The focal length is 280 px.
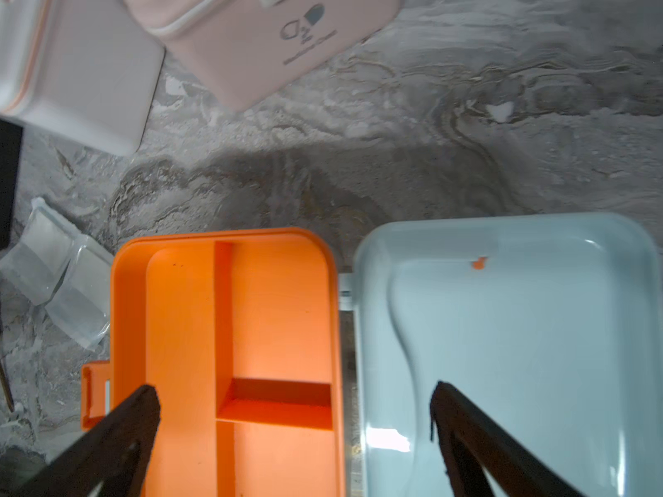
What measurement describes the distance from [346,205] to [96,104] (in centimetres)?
27.6

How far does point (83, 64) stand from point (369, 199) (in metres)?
0.301

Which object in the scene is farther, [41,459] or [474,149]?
[41,459]

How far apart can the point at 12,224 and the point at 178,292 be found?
37.1cm

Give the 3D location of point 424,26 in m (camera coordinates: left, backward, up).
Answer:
(-0.094, -0.296, 0.214)

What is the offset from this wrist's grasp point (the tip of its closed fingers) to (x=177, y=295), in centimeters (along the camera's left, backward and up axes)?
(10.1, -9.5, 1.8)

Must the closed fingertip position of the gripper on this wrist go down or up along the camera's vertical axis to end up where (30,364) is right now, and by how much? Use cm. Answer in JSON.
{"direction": "down", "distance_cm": 9.4}

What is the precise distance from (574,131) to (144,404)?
1.207ft

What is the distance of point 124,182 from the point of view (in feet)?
1.056

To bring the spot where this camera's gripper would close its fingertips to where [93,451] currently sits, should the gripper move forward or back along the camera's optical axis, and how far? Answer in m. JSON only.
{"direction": "back", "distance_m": 0.034}

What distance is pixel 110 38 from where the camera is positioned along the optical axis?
254 millimetres

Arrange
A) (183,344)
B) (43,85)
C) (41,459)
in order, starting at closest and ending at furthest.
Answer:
(183,344) < (43,85) < (41,459)

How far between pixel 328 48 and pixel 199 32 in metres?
0.134

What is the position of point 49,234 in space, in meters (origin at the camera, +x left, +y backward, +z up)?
(0.374, -0.328, 0.017)

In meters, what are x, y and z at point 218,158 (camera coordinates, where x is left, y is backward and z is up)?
(0.133, -0.311, 0.098)

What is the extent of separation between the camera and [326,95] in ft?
0.991

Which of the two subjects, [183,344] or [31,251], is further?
[31,251]

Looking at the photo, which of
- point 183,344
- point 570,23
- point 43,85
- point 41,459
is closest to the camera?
point 183,344

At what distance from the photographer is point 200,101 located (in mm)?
317

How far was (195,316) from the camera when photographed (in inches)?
7.38

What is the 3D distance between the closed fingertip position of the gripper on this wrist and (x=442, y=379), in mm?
175

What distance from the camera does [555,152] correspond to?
0.911 feet

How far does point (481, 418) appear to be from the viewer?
0.263 feet

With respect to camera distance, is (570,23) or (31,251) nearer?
(570,23)

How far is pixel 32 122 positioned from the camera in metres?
0.224

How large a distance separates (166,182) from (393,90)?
0.904ft

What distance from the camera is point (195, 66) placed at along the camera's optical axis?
0.232m
